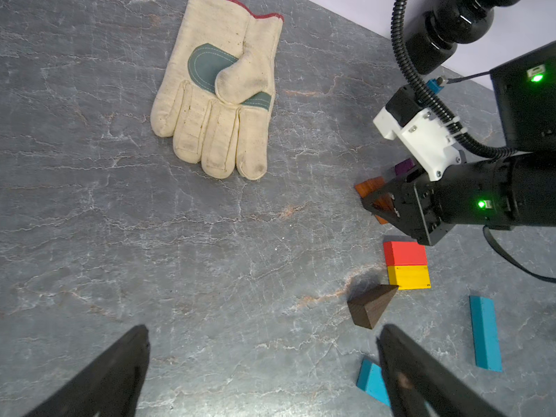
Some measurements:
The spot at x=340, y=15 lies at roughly 436 millimeters from the camera.
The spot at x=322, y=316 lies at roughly 280 millimeters from the camera.
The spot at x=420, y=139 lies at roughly 235 millimeters from the camera.
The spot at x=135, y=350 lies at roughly 83 millimeters from the camera.
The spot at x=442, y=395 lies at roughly 67 millimeters from the camera.
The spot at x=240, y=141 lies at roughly 276 millimeters from the camera.
